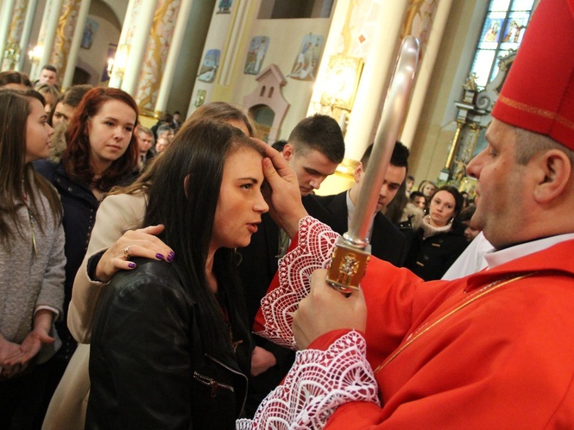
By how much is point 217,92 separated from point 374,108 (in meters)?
8.81

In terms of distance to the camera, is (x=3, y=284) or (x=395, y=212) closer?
(x=3, y=284)

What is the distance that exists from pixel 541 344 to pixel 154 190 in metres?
1.17

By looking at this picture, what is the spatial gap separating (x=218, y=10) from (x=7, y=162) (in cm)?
1453

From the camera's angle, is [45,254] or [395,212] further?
[395,212]

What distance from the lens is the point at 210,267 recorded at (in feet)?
5.94

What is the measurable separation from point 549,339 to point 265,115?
46.9 ft

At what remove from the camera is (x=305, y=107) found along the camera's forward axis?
13330 millimetres

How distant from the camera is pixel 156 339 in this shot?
1.29 metres

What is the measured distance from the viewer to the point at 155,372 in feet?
4.21

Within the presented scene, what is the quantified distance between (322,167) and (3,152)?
1664mm

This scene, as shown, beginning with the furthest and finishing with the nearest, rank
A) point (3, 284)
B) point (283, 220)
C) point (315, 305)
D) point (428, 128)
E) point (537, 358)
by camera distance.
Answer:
point (428, 128) → point (3, 284) → point (283, 220) → point (315, 305) → point (537, 358)

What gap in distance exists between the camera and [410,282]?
1.64 m

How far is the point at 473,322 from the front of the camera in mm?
993

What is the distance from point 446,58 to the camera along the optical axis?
39.3 ft

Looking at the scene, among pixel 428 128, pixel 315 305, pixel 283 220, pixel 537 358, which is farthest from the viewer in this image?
pixel 428 128

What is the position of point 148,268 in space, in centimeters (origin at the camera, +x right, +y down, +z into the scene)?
(-36, 14, 137)

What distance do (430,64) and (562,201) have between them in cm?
987

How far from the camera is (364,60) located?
769 cm

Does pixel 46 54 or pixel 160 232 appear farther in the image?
pixel 46 54

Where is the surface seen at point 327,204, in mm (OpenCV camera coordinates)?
(253, -65, 3315)

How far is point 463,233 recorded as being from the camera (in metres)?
5.07

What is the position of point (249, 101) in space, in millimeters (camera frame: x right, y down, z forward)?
(-1066, -3191, 14765)
